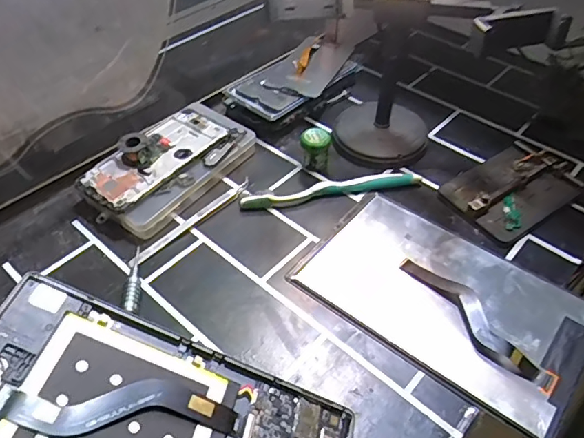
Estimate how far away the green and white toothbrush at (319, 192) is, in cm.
50.3
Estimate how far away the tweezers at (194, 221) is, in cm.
47.6
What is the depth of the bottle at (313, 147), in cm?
52.2
